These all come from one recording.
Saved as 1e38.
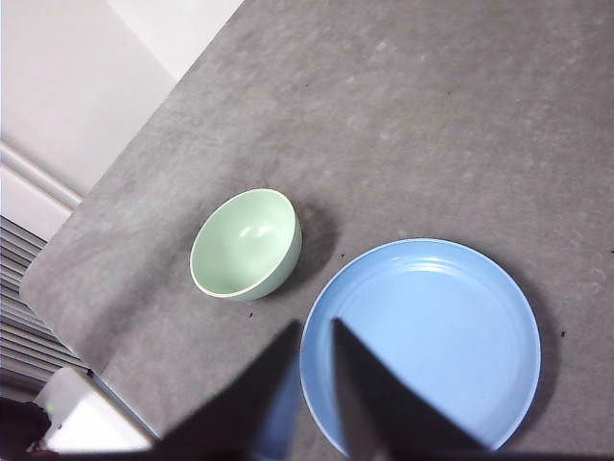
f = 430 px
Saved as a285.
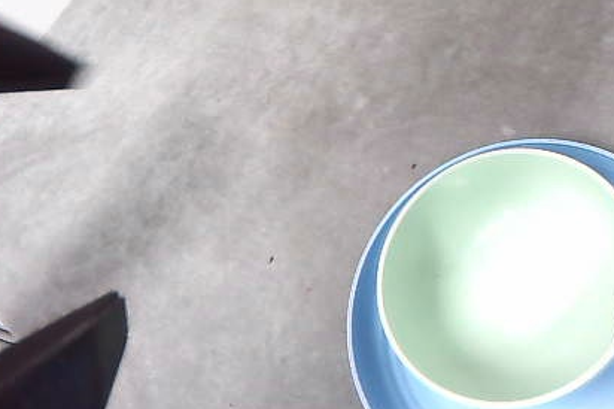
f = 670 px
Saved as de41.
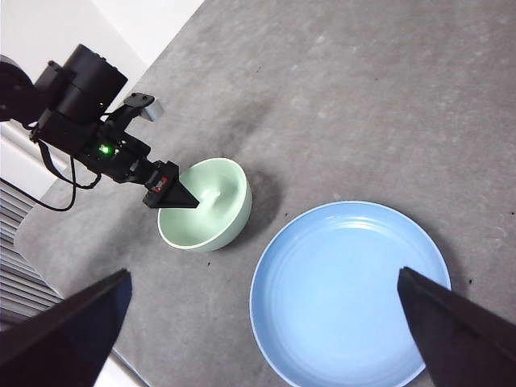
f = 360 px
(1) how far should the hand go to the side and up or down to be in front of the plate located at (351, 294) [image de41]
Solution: Right by 8.8 centimetres; down by 15.9 centimetres
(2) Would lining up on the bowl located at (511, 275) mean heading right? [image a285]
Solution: Yes
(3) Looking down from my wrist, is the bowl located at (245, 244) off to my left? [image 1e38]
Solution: Yes
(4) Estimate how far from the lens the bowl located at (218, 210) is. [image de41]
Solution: ~51.2 centimetres
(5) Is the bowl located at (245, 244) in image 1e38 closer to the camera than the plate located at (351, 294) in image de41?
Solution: No
